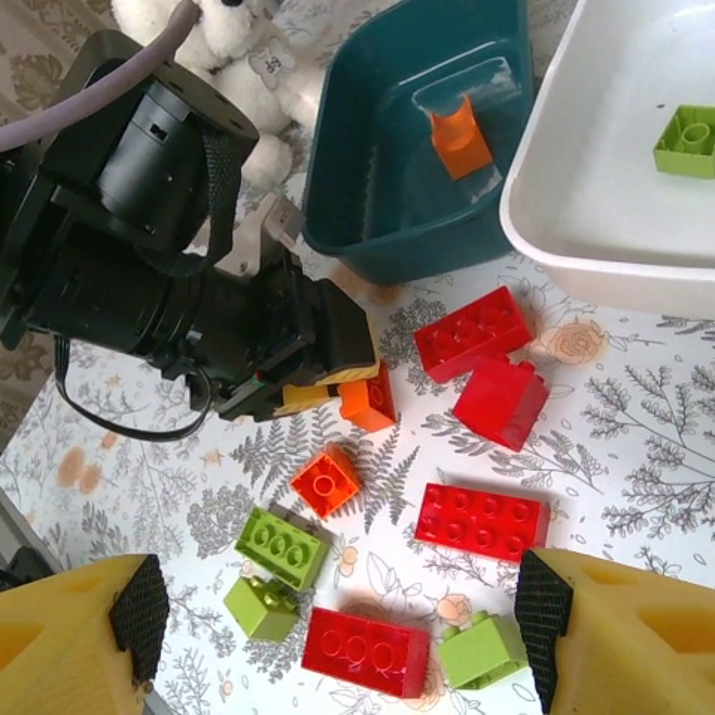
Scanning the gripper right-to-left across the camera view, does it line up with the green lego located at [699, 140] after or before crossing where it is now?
before
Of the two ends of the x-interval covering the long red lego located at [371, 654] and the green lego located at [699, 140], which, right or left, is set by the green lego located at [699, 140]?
right
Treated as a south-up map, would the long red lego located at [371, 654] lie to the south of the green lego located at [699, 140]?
no
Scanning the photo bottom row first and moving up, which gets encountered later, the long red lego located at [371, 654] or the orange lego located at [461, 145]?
the orange lego
